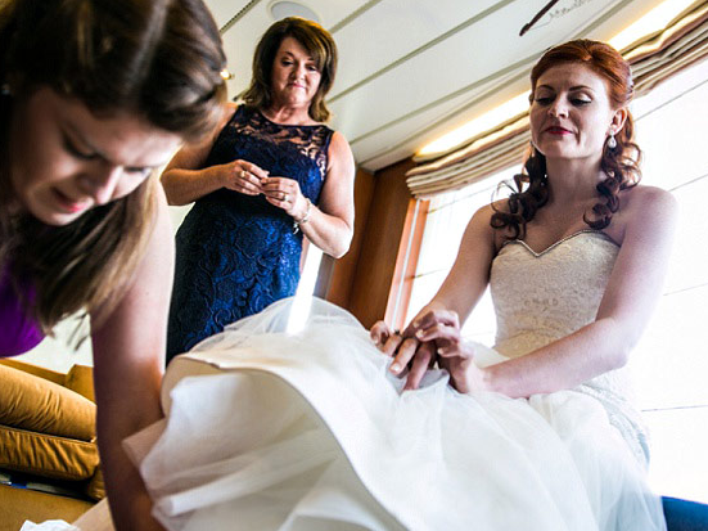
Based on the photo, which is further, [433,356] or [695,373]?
[695,373]

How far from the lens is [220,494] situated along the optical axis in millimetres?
704

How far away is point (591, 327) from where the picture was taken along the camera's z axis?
1.32 metres

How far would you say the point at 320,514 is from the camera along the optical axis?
0.68 meters

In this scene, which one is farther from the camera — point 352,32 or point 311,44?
point 352,32

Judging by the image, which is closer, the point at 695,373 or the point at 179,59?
the point at 179,59

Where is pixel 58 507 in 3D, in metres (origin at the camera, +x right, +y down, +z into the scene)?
(-1.10, 0.90, 3.03)

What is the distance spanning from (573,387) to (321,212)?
0.92 metres

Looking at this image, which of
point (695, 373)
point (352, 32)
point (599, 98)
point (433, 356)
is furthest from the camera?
point (352, 32)

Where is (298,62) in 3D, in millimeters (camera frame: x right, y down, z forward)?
(-146, -539, 2092)

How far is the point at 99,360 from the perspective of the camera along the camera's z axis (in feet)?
2.94

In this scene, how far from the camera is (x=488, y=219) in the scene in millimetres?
1816

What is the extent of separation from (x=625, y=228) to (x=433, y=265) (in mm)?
3087

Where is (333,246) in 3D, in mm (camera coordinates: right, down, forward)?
(-52, -50, 2047)

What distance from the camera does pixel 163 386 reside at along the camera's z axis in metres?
0.81

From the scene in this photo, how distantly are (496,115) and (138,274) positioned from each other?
3.71m

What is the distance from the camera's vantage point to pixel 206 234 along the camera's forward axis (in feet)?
6.31

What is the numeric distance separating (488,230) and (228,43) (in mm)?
2859

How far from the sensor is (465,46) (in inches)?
151

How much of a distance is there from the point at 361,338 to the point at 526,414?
233mm

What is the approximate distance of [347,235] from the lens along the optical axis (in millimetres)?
2089

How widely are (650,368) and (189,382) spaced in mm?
2485

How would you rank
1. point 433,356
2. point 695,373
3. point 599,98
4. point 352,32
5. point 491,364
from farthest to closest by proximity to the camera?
point 352,32 > point 695,373 > point 599,98 > point 491,364 > point 433,356
